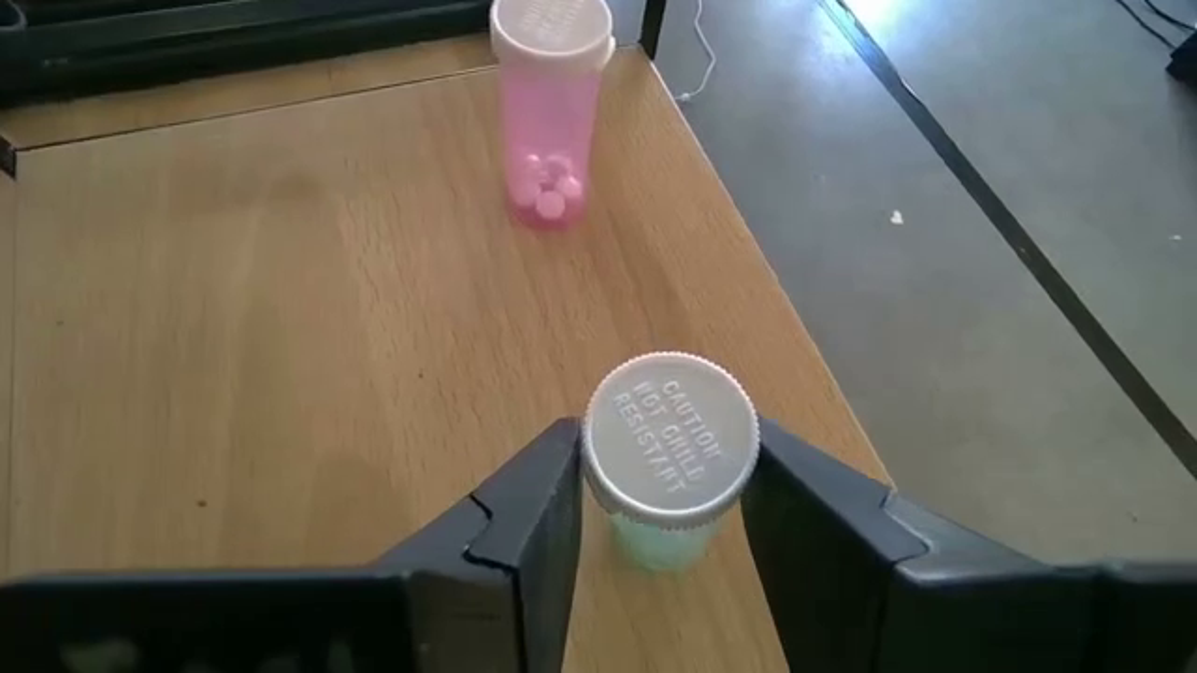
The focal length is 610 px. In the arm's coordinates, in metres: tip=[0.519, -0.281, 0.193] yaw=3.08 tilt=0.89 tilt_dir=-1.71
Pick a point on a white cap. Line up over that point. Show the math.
White cap: pixel (670, 430)
Going straight down, the gripper lands at: (670, 441)
Offset right in the image ≈ -0.004 m
Offset up in the image ≈ -0.005 m
Image right, in the arm's axes = (cos(yaw), sin(yaw)) = (cos(3.08), sin(3.08)) = (-0.998, 0.062)
Image up, in the arm's axes = (-sin(yaw), cos(yaw)) = (-0.062, -0.998)
Move = offset right × image right + offset up × image up = -0.004 × (-0.998, 0.062) + (-0.005) × (-0.062, -0.998) = (0.004, 0.005) m
Target = tip + move = (0.519, -0.281) + (0.004, 0.005) = (0.523, -0.276) m
Length of the move = √(0.004² + 0.005²) = 0.006 m
Lined up to begin with (within 0.02 m)? 0.006 < 0.02, so yes
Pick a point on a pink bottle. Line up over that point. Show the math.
Pink bottle: pixel (550, 34)
Going straight down, the gripper lands at: (670, 441)
Offset right in the image ≈ -0.026 m
Offset up in the image ≈ 0.079 m
Image right, in the arm's axes = (cos(yaw), sin(yaw)) = (cos(3.08), sin(3.08)) = (-0.998, 0.062)
Image up, in the arm's axes = (-sin(yaw), cos(yaw)) = (-0.062, -0.998)
Move = offset right × image right + offset up × image up = -0.026 × (-0.998, 0.062) + 0.079 × (-0.062, -0.998) = (0.021, -0.080) m
Target = tip + move = (0.519, -0.281) + (0.021, -0.080) = (0.540, -0.361) m
Length of the move = √(0.021² + (-0.080)²) = 0.083 m
Lined up to begin with (within 0.02 m)? 0.083 ≥ 0.02, so no
